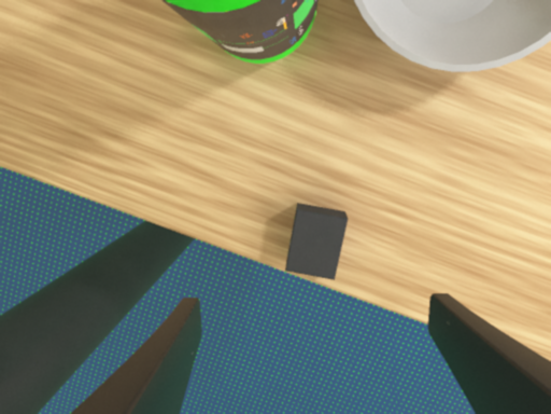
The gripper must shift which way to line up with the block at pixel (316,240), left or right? right
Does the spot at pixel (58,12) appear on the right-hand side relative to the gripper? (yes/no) no
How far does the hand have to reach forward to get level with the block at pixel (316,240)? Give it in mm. 95 millimeters
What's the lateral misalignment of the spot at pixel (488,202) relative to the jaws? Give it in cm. 10.9 centimeters right
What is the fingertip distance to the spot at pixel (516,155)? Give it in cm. 16.5 centimeters
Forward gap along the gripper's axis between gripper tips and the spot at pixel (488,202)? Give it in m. 0.106 meters
